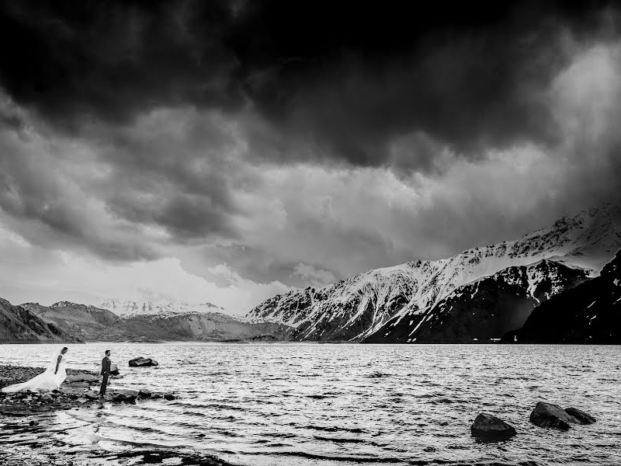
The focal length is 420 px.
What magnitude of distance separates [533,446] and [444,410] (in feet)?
35.3

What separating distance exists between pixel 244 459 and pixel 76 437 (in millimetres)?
9202

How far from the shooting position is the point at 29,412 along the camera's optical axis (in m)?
27.4

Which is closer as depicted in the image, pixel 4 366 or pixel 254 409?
pixel 254 409

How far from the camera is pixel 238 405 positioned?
109ft

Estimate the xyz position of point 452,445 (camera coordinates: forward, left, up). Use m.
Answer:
(21.83, -7.36, -10.99)

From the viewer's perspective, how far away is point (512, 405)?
35.0m

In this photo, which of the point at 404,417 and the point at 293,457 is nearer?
the point at 293,457

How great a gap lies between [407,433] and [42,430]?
19790 mm

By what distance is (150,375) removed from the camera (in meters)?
60.2

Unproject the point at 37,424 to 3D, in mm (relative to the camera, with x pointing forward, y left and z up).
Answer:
(23635, 15318, -10767)

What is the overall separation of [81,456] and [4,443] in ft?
15.1

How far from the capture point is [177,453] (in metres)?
18.7

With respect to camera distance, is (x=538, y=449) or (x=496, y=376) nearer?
(x=538, y=449)

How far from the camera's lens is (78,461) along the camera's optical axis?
1686cm

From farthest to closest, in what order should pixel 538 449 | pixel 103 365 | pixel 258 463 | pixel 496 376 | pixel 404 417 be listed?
pixel 496 376
pixel 103 365
pixel 404 417
pixel 538 449
pixel 258 463

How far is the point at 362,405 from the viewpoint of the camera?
3456 cm

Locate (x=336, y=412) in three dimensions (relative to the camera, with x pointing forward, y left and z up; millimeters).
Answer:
(31212, -1922, -13263)

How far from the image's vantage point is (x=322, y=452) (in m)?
19.9

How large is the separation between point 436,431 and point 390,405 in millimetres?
10049

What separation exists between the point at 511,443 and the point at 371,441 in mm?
7475

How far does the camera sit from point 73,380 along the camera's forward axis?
1905 inches

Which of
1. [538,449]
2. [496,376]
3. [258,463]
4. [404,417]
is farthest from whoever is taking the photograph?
[496,376]
